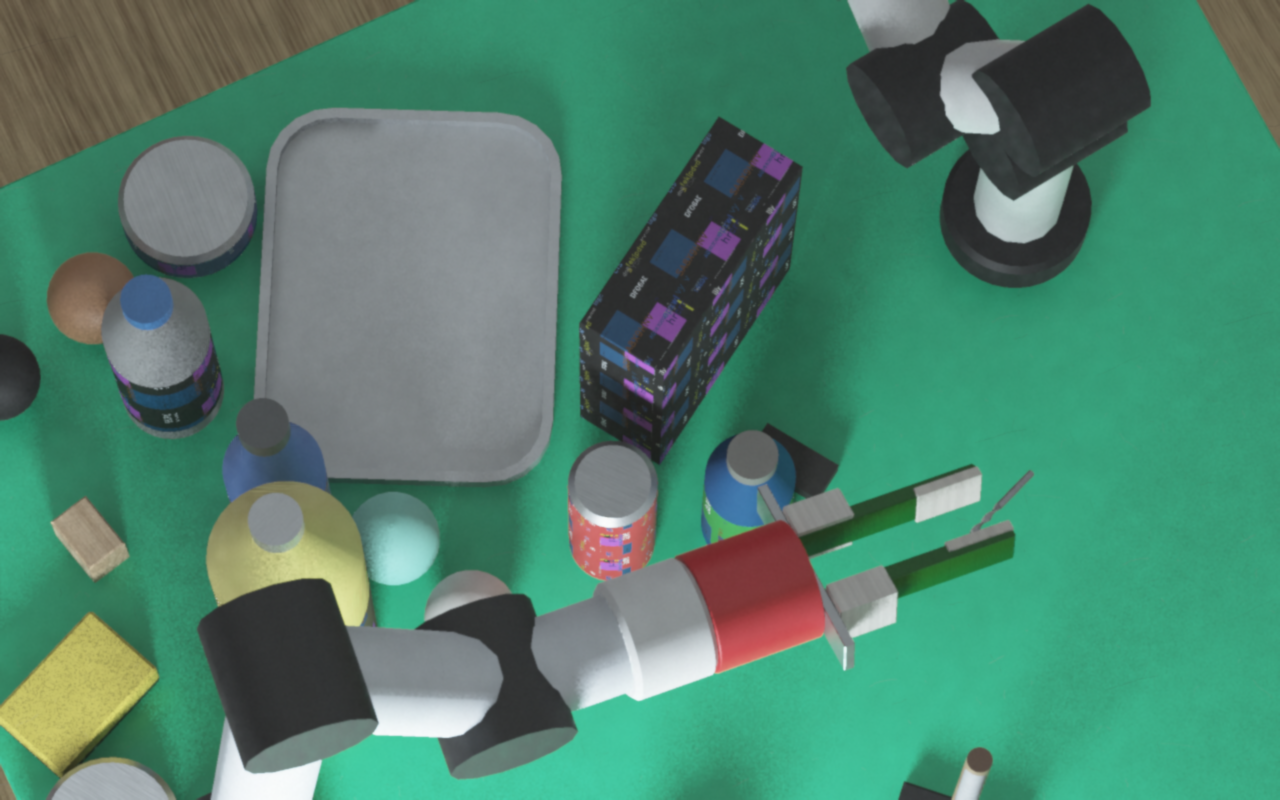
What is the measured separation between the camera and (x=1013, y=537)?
8.072 ft

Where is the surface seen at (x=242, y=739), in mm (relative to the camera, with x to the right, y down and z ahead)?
(-196, 167, 2265)

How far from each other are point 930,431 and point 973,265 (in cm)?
10.7

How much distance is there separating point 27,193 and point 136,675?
1.079 feet

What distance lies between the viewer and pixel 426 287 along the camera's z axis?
288.0cm

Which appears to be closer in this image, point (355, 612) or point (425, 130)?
point (355, 612)

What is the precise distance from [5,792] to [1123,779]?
108.8cm

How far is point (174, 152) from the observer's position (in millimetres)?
2870

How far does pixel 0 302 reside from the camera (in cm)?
287.7

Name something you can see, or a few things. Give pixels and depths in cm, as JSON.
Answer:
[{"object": "bottle", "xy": [163, 357], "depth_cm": 272.0}]

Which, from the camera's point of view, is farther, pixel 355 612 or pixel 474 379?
pixel 474 379

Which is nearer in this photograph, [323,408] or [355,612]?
[355,612]

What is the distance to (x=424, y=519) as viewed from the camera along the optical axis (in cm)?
279.0

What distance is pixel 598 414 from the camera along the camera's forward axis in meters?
2.829

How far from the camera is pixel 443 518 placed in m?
2.839

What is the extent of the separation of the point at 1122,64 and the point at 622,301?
320 mm

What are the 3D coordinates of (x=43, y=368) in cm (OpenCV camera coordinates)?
(-37.1, -2.0, 286.5)

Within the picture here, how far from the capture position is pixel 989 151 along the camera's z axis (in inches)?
106.73
